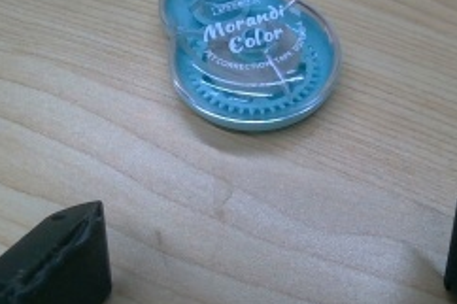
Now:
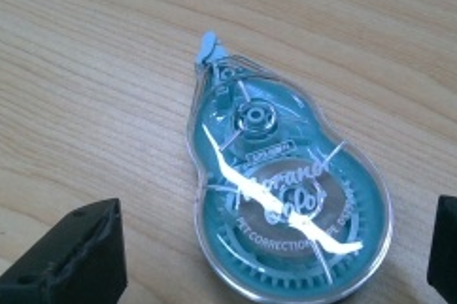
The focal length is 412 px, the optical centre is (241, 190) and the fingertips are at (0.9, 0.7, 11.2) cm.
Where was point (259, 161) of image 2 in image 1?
[223, 12]
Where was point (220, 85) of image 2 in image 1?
out of view
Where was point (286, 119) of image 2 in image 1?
out of view
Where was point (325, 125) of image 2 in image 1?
out of view
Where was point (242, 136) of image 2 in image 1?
out of view
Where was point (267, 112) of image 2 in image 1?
out of view
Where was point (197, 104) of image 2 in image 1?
out of view
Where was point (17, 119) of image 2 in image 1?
out of view
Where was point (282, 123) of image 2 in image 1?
out of view
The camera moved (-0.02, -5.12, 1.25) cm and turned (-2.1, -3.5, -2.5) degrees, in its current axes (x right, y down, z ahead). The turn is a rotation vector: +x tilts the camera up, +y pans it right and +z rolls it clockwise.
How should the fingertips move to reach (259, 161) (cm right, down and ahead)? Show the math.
Same point in image 1: (223, 12)
Lens distortion: small
Without the rotation = (223, 12) rotated by (2.1, 3.5, 2.5) degrees = (256, -6)
Parallax in y = -6 − 161 = -167 px
Pixels from centre = -6 − 190 = -196 px
Depth = (focal length × move down − pixels from centre × move ahead) / parallax = (412 × (-5.12) − (-196) × 1.25) / (-167) = (-2109.44 − (-245)) / (-167) = -1864.44 / (-167) = 11.2 cm
Right of the camera = (x − centre x) × depth / focal length = (259 − 241) × 11.2 / 412 = 0.5 cm
Down from the camera = (y − centre y) × depth / focal length = (161 − 190) × 11.2 / 412 = -0.8 cm
Offset = (right, down, depth) − fingertips = (0.5, -0.8, 11.2) − (0.9, 0.7, 11.2) = (-0.4, -1.5, 0.0) cm
Between the fingers? maybe
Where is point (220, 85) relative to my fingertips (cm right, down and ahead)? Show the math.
Same point in image 1: out of view, so can't triangulate
Depth by eye ≈ 13.0 cm
Right of the camera = (x − centre x) × depth / focal length = (220 − 241) × 13.0 / 412 = -0.7 cm
Down from the camera = (y − centre y) × depth / focal length = (85 − 190) × 13.0 / 412 = -3.3 cm
Offset = (right, down, depth) − fingertips = (-0.7, -3.3, 13.0) − (0.9, 0.7, 11.2) = (-1.6, -4.0, 1.8) cm
Between the fingers? no
